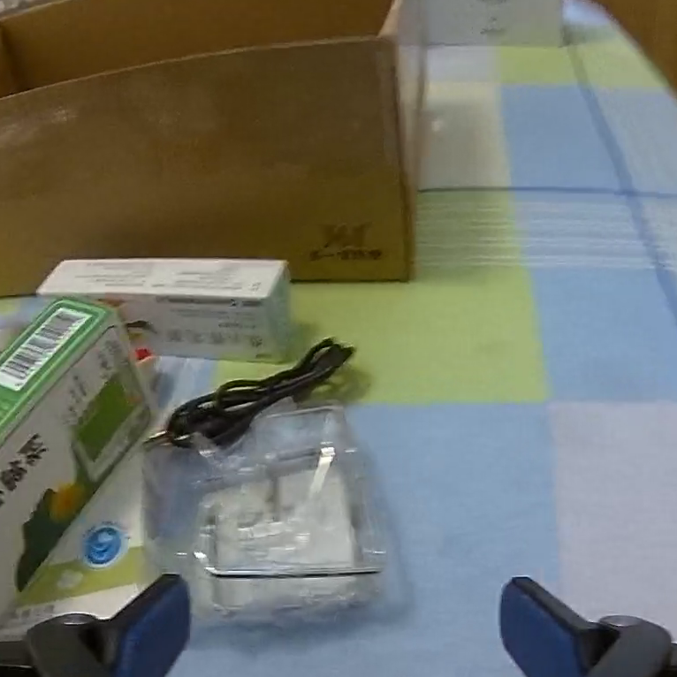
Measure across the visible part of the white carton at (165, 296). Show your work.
Actual size ≈ 4.5 cm
Endpoints: (164, 355), (166, 259)
Size in pixels = √((166 - 164)² + (355 - 259)²) = 96 px
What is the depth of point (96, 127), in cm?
26.3
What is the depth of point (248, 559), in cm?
20.2
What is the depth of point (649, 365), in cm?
27.2
